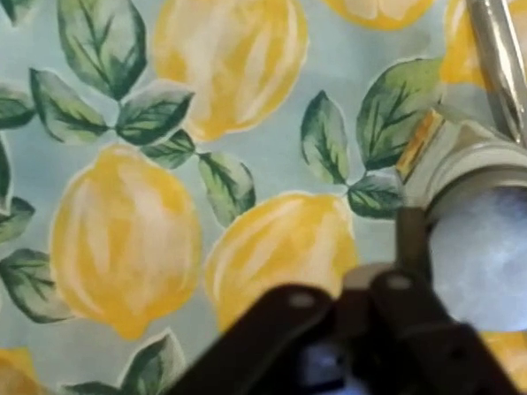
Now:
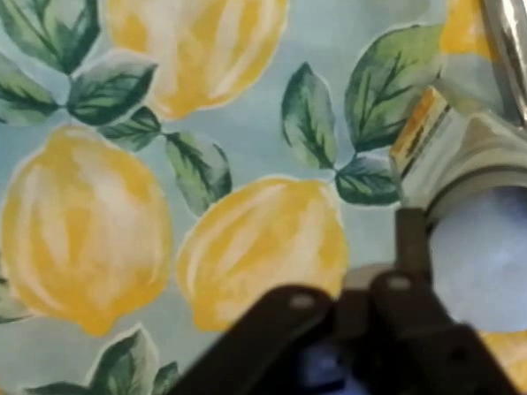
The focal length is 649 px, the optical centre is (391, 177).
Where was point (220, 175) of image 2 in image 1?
[246, 191]
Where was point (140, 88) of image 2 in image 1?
[178, 113]
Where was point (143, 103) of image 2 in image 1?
[180, 127]
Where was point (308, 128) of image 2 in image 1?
[323, 147]
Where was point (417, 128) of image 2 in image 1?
[419, 143]
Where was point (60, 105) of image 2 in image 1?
[110, 127]
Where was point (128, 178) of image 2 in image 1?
[165, 192]
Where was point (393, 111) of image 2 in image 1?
[398, 134]
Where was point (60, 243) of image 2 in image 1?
[102, 251]
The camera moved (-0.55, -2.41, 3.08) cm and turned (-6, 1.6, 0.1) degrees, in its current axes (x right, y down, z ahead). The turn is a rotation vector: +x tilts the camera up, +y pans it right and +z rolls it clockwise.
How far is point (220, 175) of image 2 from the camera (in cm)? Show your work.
Match in image 1: (246, 191)
Lens distortion: small
Corrected for the turn = (246, 191) rotated by (6, -1.6, -0.1) degrees = (226, 123)
Shift in y = 123 - 175 = -52 px
Pixels from centre = 123 - 177 = -54 px
Depth = (focal length * move down - pixels from centre * move ahead) / shift = (649 * (-2.41) - (-54) * 3.08) / (-52) = (-1564.09 - (-166.32)) / (-52) = -1397.77 / (-52) = 26.9 cm
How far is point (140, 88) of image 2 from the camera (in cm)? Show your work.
Match in image 1: (178, 113)
Lens distortion: small
Corrected for the turn = (178, 113) rotated by (6, -1.6, -0.1) degrees = (154, 43)
Shift in y = 43 - 88 = -45 px
Pixels from centre = 43 - 177 = -134 px
Depth = (focal length * move down - pixels from centre * move ahead) / shift = (649 * (-2.41) - (-134) * 3.08) / (-45) = (-1564.09 - (-412.72)) / (-45) = -1151.37 / (-45) = 25.6 cm
